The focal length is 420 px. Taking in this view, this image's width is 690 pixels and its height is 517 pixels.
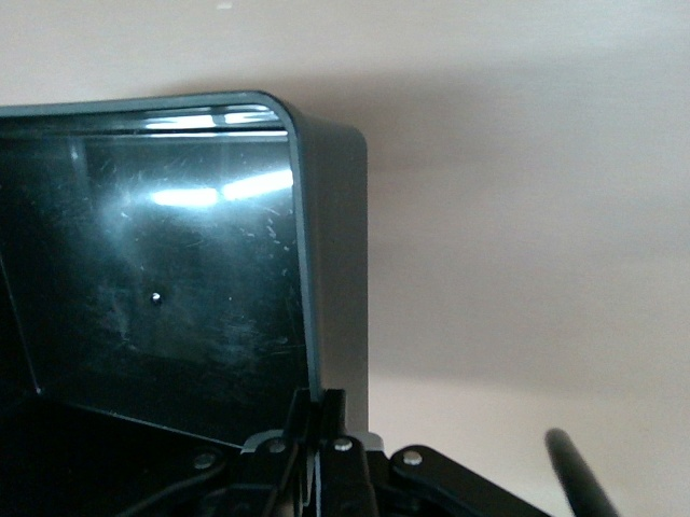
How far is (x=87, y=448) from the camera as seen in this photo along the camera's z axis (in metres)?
0.277

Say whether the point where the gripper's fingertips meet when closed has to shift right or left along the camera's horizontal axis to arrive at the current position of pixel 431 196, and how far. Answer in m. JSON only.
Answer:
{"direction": "right", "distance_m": 0.074}

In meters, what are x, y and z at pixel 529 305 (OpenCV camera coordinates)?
(0.144, 0.036, 0.329)

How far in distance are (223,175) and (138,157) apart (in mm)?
57

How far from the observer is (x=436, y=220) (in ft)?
1.055

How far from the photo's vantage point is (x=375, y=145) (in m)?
0.309

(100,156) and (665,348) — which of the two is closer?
(100,156)

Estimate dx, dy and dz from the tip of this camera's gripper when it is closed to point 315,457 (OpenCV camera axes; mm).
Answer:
(0, 6, -26)

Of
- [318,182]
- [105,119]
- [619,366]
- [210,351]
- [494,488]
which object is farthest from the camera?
[619,366]

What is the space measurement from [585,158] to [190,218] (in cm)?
26.1

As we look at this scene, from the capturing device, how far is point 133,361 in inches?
11.84

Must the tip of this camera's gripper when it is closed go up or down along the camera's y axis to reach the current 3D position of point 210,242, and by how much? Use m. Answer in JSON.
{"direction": "up", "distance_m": 0.071}

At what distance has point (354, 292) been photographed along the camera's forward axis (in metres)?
0.191

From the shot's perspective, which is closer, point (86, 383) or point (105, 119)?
point (105, 119)

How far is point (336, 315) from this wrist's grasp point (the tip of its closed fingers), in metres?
0.039

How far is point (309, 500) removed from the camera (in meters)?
0.141

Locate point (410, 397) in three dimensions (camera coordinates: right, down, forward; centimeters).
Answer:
(5.9, 13.1, 39.6)

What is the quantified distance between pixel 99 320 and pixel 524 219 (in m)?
0.317

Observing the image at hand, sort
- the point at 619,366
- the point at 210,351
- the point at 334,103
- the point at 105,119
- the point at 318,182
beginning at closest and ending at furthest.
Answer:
the point at 318,182 < the point at 105,119 < the point at 210,351 < the point at 334,103 < the point at 619,366

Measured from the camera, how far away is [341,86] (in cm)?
29.9

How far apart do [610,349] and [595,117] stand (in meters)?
0.179

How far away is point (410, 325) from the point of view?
36.5cm

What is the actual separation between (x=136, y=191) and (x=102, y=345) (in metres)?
0.125

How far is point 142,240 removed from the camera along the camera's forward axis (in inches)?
10.66

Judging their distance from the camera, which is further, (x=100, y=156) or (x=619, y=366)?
(x=619, y=366)

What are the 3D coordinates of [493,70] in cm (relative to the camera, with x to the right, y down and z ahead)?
(9.5, -12.4, 27.1)

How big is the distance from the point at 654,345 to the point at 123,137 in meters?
0.400
